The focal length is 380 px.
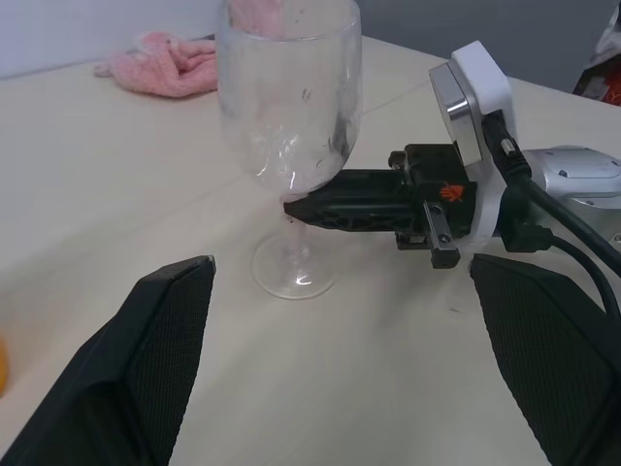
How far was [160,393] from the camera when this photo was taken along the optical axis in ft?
0.22

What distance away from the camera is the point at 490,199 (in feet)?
0.65

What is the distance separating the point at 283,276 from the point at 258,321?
0.129 feet

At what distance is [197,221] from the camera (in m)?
0.31

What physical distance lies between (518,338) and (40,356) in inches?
9.79

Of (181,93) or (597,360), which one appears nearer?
(597,360)

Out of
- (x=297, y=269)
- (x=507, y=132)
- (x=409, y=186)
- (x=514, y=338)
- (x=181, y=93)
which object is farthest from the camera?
(x=181, y=93)

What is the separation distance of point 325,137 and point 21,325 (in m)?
0.22

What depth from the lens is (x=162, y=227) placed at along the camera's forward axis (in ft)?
0.99

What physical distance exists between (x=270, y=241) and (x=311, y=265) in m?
0.04

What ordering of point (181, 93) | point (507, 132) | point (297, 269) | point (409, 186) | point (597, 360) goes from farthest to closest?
1. point (181, 93)
2. point (297, 269)
3. point (409, 186)
4. point (507, 132)
5. point (597, 360)

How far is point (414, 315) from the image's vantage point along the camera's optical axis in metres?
0.26

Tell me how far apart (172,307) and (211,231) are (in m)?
0.23

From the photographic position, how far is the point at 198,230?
0.30 metres

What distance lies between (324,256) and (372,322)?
0.208ft

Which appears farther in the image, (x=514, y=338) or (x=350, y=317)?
(x=350, y=317)

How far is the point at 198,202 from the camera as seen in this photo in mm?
328

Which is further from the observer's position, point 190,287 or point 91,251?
point 91,251

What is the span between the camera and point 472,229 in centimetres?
21.6

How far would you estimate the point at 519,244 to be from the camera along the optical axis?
0.709ft

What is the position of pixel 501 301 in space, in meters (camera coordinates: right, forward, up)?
(0.044, 0.089, -0.015)

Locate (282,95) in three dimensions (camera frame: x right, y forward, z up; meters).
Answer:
(-0.012, 0.161, 0.059)

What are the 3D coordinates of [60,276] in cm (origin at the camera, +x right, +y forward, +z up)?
(-17.3, 26.2, -2.8)
